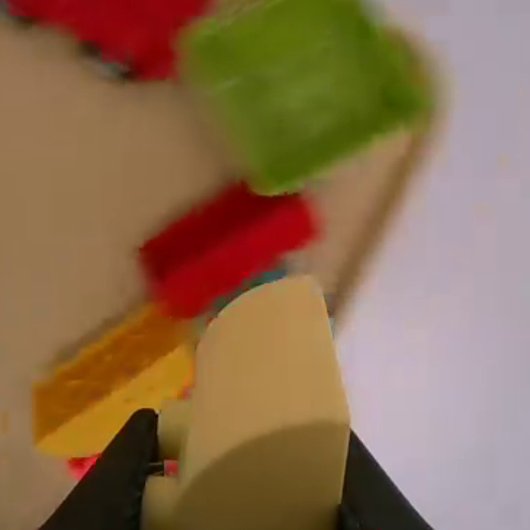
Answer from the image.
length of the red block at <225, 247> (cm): 6.2
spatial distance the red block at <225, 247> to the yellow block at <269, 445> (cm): 13.6
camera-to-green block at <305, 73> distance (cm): 20.1
